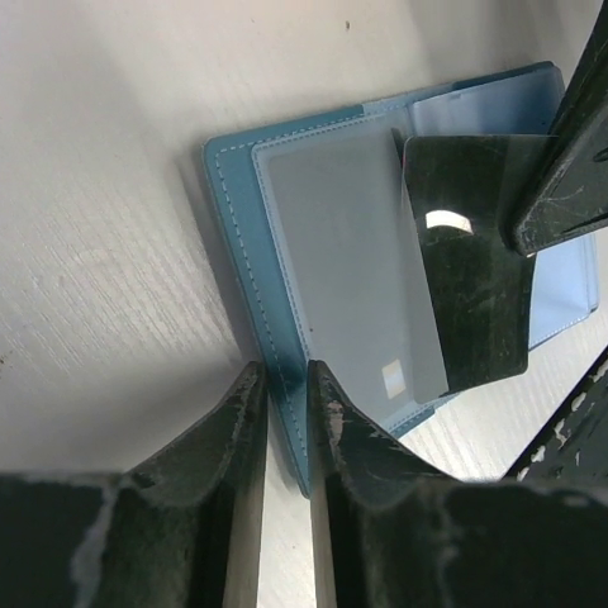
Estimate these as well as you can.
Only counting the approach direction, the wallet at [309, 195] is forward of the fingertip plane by four centimetres.
